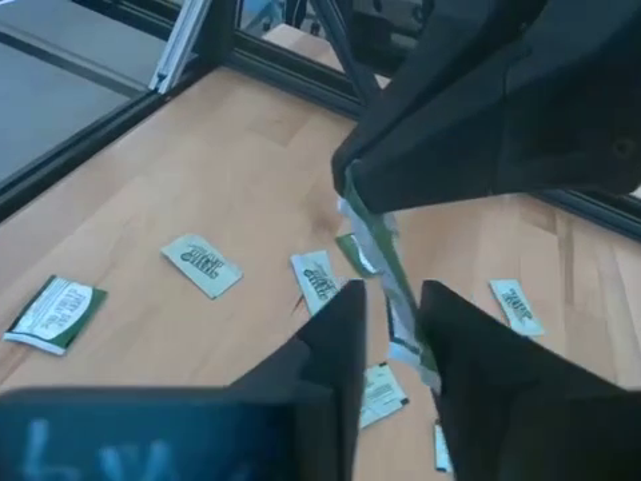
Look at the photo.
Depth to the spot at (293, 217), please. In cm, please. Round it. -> Its depth is about 42 centimetres.
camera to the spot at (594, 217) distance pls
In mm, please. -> Its depth is about 538 millimetres.
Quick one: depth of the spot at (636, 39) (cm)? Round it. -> Close to 9 centimetres.
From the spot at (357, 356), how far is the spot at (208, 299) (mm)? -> It's about 271 millimetres.
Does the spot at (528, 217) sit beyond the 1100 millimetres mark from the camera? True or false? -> False
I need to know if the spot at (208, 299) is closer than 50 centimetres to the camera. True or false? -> True
